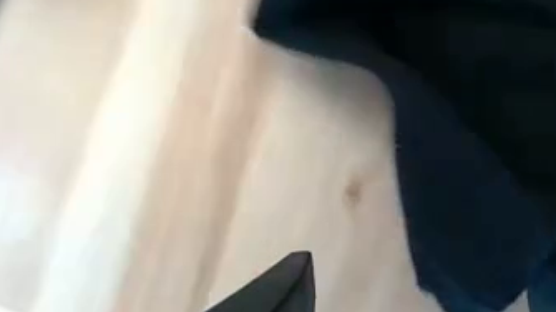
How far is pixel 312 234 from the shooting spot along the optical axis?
13.5 centimetres

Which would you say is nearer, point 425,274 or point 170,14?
point 425,274

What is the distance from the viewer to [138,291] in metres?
0.146

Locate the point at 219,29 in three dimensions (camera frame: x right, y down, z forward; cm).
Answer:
(-1.5, -3.4, 15.6)

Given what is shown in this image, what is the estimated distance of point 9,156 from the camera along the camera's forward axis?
16.7 centimetres

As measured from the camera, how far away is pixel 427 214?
0.121m

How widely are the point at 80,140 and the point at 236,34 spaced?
5.2cm

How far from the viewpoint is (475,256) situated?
0.356ft

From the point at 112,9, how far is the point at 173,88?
0.107 feet

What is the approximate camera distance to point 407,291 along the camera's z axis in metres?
0.124

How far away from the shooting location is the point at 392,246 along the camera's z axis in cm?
12.8

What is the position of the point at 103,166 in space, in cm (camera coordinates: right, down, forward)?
(-4.6, 0.3, 15.7)

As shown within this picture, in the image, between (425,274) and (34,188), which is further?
(34,188)

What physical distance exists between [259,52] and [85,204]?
6.3 centimetres

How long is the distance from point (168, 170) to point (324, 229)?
0.046m

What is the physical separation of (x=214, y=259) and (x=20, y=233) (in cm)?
5.8

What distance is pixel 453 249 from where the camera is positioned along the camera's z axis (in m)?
0.114

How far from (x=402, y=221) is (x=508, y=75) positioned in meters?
0.044

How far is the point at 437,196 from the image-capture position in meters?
0.118

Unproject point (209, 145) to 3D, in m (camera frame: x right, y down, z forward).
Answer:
(-0.017, -0.003, 0.149)
